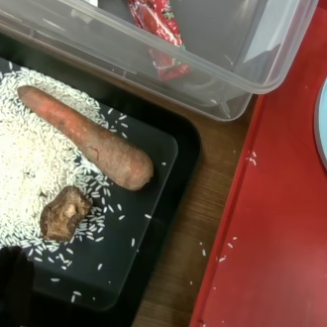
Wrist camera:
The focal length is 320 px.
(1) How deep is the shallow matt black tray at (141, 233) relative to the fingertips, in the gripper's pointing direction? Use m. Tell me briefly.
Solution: The shallow matt black tray at (141, 233): 0.154m.
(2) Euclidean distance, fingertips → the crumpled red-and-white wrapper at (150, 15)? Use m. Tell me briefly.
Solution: The crumpled red-and-white wrapper at (150, 15) is 0.249m away.
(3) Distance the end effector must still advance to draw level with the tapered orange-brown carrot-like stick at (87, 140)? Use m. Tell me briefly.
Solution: Approx. 0.161m.
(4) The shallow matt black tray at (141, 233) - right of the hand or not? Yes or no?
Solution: No.
